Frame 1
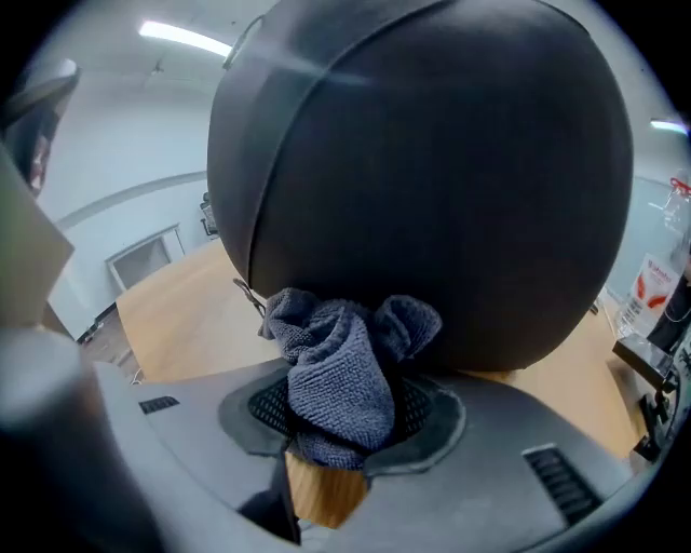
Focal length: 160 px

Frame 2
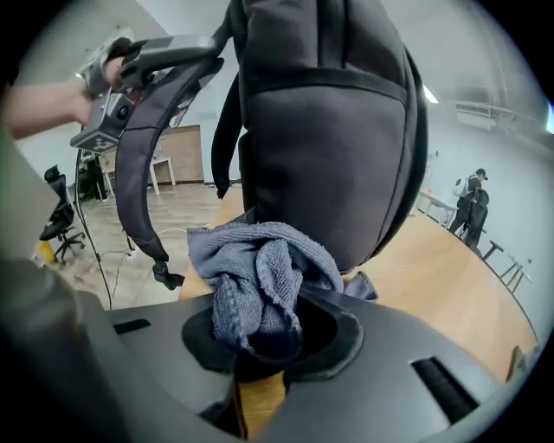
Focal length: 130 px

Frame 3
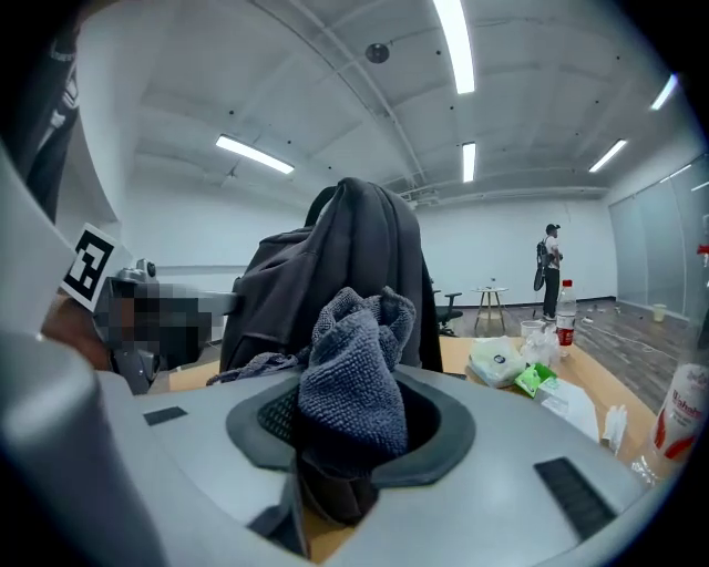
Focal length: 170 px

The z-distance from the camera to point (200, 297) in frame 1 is 0.22 meters.
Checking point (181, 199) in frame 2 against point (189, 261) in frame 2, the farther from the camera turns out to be point (181, 199) in frame 2.
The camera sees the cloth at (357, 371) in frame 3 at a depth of 0.07 meters.
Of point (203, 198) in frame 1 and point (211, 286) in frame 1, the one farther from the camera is point (203, 198) in frame 1.
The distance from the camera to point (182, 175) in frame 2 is 2.83 meters.
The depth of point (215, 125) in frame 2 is 2.32 meters.
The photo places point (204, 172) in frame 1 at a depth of 2.24 meters.
